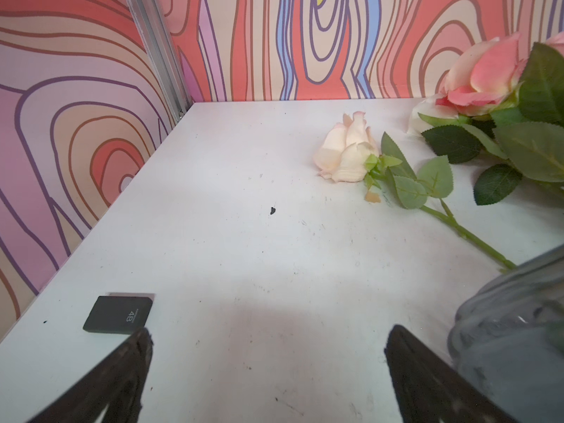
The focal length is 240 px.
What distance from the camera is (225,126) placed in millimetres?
366

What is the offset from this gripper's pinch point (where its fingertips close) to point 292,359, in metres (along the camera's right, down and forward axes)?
(0.013, 0.043, 0.066)

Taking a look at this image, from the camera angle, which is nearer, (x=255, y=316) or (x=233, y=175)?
(x=255, y=316)

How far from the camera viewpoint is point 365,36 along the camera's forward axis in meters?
0.361

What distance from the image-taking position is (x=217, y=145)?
0.333m

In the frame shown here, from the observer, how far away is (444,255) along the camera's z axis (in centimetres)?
20.2

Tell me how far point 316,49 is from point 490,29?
9.21 inches

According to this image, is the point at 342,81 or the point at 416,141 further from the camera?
the point at 342,81

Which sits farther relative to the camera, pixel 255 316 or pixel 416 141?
pixel 416 141

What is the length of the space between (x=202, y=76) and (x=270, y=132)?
0.209 m

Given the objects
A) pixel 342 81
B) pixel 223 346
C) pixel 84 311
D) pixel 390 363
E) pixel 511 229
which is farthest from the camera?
pixel 342 81

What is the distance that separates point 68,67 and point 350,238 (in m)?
0.376

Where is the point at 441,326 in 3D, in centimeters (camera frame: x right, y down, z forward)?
(10.7, 7.3, 16.8)

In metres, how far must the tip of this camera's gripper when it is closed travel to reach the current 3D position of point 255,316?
0.089

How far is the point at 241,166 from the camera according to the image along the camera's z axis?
298mm

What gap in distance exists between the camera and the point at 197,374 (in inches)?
6.19

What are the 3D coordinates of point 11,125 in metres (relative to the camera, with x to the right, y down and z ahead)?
(-0.276, -0.082, 0.220)

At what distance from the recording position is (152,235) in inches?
9.26

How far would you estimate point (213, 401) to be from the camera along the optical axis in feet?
0.485

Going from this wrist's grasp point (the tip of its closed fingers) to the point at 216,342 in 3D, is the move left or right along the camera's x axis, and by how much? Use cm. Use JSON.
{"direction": "left", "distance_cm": 4.1}

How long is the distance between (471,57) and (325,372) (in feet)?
0.978

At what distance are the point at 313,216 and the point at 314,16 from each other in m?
0.301

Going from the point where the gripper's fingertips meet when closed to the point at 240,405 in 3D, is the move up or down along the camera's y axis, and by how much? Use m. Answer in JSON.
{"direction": "down", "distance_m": 0.062}

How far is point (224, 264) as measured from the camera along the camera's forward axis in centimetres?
20.9

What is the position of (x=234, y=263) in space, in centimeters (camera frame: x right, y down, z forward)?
(-4.3, 4.3, 20.9)

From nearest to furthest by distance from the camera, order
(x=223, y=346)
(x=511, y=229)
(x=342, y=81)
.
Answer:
(x=223, y=346) → (x=511, y=229) → (x=342, y=81)

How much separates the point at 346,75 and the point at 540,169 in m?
0.285
